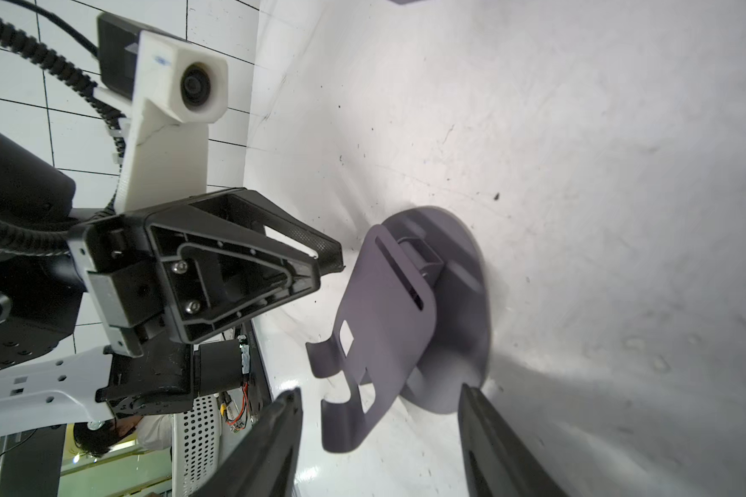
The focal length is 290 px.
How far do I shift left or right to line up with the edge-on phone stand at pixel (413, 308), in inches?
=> Right: 0.5 in
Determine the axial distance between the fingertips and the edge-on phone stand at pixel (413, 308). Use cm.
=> 2.2 cm
